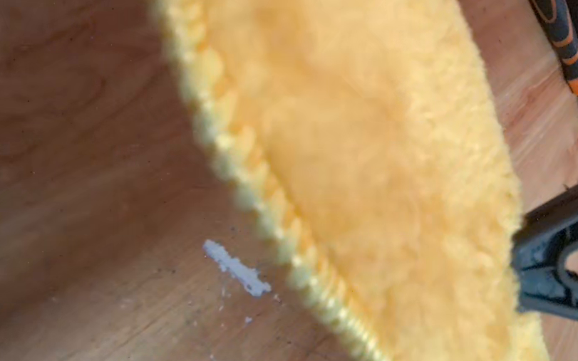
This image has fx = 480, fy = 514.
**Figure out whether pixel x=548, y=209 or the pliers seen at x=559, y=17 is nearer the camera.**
Pixel x=548, y=209, it seems.

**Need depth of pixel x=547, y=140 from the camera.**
299 millimeters.

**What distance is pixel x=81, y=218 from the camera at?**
Its depth is about 154 millimeters.

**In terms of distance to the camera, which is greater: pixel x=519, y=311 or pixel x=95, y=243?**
Pixel x=95, y=243 is the farther one.

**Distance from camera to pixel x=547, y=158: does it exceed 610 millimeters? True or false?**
False

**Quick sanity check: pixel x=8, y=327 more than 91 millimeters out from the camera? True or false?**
True

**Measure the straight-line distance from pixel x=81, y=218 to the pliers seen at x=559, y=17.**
About 305 millimeters.

